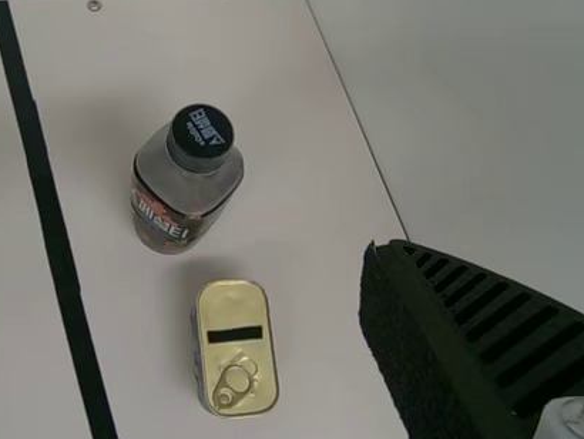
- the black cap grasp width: 1.5 inches.
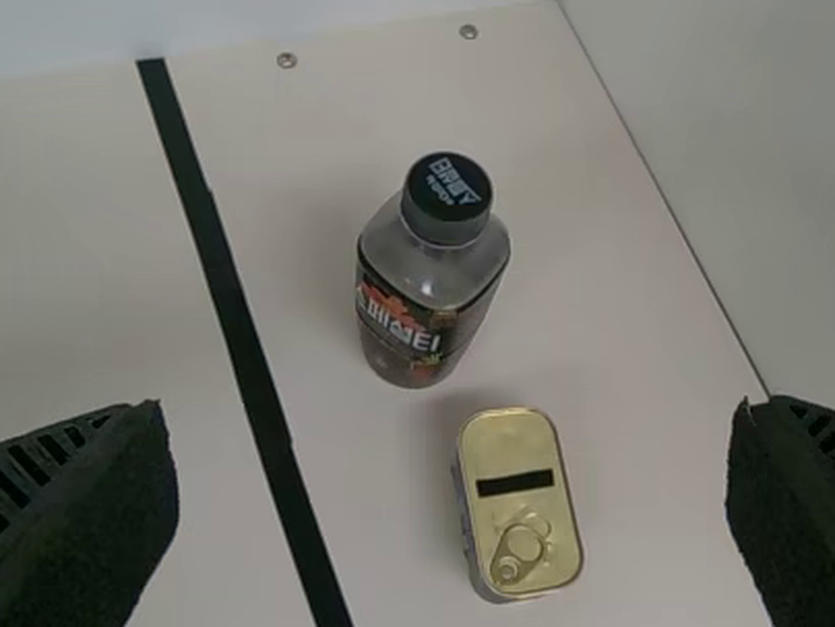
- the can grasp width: 2.3 inches.
